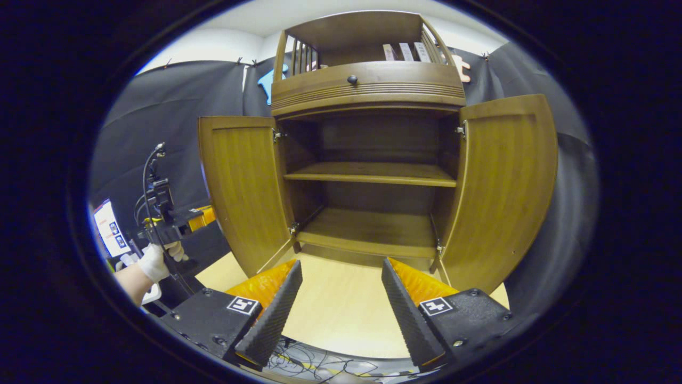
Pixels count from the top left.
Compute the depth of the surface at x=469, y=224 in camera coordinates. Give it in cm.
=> Approximately 31.4 centimetres
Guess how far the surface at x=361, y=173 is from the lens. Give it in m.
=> Approximately 0.500 metres
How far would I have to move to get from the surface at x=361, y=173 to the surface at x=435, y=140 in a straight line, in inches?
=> Approximately 16.1 inches
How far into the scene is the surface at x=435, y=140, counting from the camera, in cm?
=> Approximately 61.4 centimetres
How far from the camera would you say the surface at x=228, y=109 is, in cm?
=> Approximately 80.4 centimetres
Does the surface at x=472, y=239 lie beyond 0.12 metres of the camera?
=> Yes
